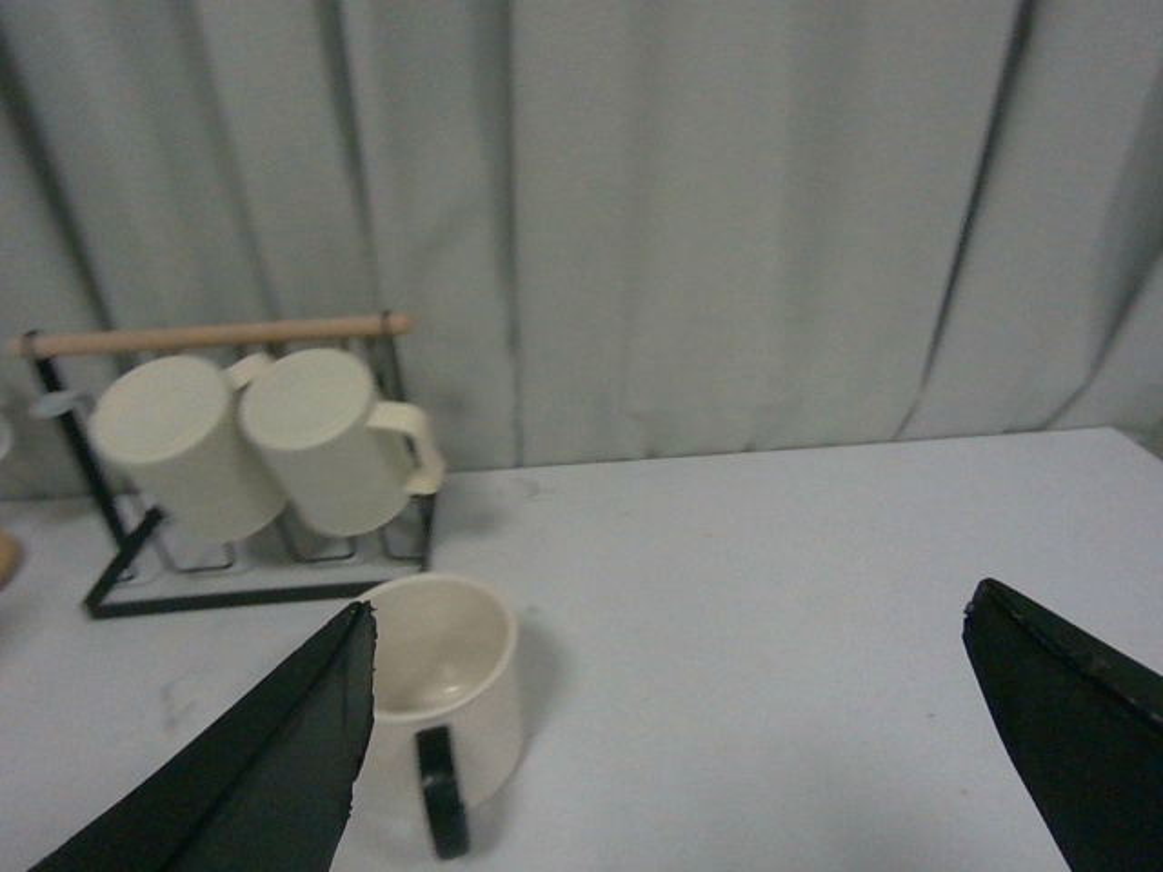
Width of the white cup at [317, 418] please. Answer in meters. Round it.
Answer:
0.08 meters, roughly.
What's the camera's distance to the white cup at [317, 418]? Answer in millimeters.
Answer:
Approximately 400 millimeters.
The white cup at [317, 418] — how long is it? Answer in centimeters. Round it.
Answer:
close to 12 centimeters
